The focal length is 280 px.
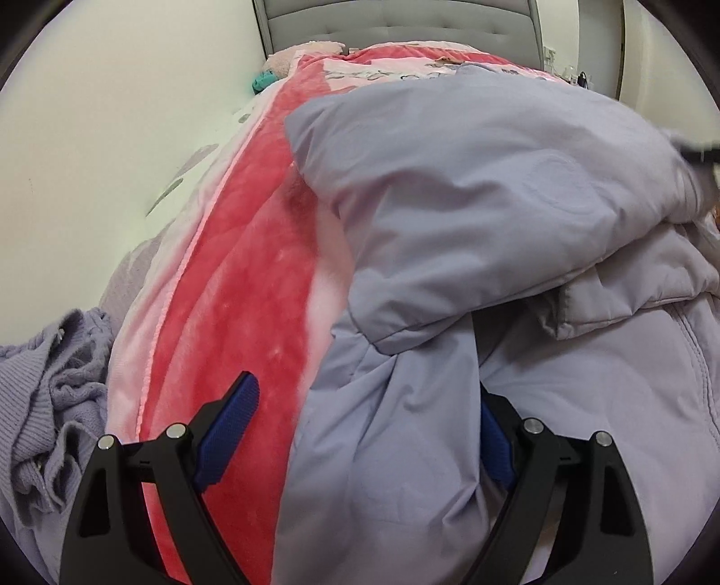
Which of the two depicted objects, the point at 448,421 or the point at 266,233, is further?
the point at 266,233

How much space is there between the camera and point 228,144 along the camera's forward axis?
1.073ft

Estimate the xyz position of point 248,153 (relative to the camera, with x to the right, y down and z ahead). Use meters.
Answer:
(-0.138, -0.192, 0.293)

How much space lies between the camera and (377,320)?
9.5 cm

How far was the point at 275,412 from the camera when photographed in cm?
12.2

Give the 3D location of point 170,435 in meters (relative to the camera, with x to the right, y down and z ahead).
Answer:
(-0.057, 0.038, 0.064)

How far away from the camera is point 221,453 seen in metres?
0.07

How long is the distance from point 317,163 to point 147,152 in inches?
20.58

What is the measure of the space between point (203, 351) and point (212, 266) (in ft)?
0.23

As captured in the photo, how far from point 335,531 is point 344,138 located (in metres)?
0.17

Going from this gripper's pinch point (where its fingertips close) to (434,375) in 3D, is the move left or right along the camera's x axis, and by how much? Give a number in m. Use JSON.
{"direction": "right", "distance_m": 0.027}

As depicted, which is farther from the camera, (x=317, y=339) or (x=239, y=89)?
(x=239, y=89)

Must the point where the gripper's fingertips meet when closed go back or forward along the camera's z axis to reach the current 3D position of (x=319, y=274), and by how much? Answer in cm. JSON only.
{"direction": "forward", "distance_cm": 3.0}

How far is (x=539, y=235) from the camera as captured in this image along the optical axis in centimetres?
6.8

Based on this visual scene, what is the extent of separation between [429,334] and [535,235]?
0.157ft

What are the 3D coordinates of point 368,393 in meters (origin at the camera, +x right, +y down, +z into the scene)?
(0.003, 0.031, 0.097)

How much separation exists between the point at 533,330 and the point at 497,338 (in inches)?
0.65

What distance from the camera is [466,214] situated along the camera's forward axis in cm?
8.2

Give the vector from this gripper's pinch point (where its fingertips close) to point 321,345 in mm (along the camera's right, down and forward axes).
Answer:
(-18, -16, 7)

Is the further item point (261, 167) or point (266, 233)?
point (261, 167)

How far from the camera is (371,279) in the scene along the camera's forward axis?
99mm

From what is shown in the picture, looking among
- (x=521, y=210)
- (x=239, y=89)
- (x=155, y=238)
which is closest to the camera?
(x=521, y=210)

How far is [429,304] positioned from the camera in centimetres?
8.7

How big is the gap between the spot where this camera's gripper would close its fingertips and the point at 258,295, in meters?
0.08

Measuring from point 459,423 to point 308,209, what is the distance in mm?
174

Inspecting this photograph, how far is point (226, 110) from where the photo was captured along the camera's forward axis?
0.65 m

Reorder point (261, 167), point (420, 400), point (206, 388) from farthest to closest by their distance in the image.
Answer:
point (261, 167), point (206, 388), point (420, 400)
